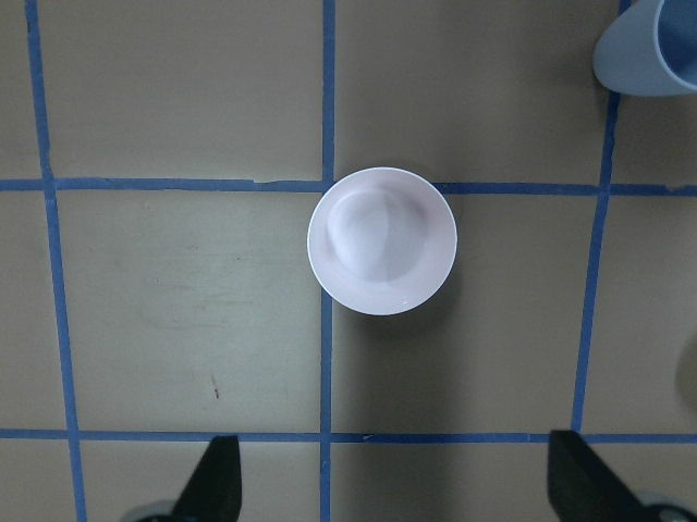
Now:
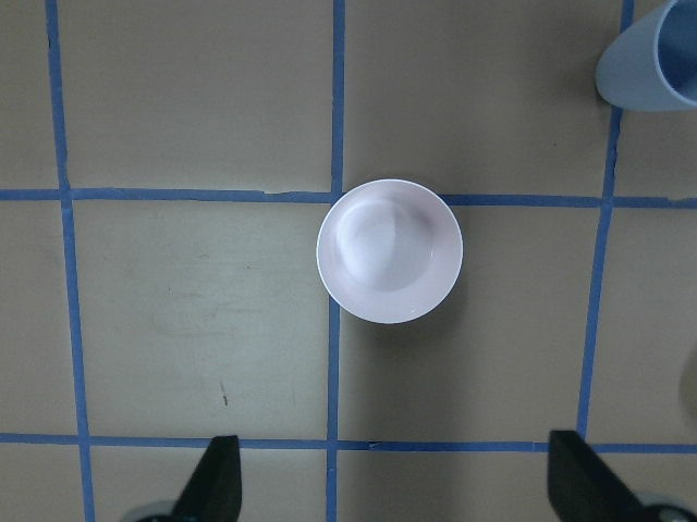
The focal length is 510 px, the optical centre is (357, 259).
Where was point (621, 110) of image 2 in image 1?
[619, 95]
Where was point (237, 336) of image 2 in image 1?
[228, 328]
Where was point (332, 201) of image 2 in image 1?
[323, 190]
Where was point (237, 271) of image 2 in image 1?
[227, 262]
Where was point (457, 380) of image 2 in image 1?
[452, 371]
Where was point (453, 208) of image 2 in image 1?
[447, 196]
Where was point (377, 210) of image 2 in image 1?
[369, 199]
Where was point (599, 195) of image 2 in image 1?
[596, 182]
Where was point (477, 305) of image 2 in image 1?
[472, 295]
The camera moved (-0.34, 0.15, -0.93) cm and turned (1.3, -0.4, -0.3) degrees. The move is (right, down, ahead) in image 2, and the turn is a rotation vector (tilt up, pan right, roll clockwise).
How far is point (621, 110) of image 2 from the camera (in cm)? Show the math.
Same point in image 1: (619, 95)
Lens distortion: small
With the camera's turn undone = (619, 95) rotated by (-1.3, 0.4, 0.3) degrees = (622, 108)
Disparity in y = 108 - 110 = -2 px, too small to triangulate
Depth by eye ~ 43.0 cm
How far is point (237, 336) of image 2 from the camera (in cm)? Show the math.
Same point in image 1: (228, 328)
Lens distortion: small
With the camera's turn undone = (228, 328) rotated by (-1.3, 0.4, 0.3) degrees = (231, 339)
Disparity in x = 231 - 237 = -6 px, too small to triangulate
Depth by eye ~ 46.9 cm
